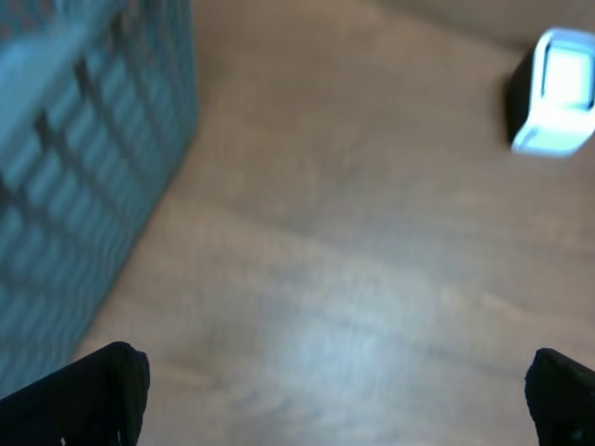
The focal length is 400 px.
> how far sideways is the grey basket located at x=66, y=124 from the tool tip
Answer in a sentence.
Taken left-right from the claw, the grey basket located at x=66, y=124 is located 14cm left.
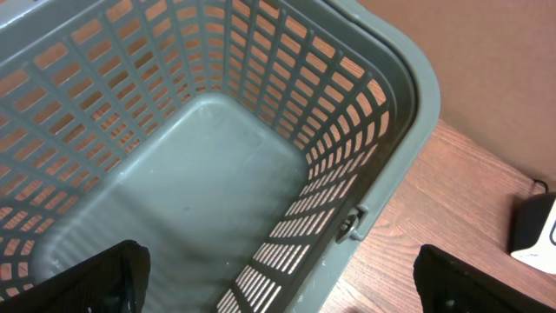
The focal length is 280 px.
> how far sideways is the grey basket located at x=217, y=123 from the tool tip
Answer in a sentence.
Taken left-right from the claw, the grey basket located at x=217, y=123 is located 10cm left.
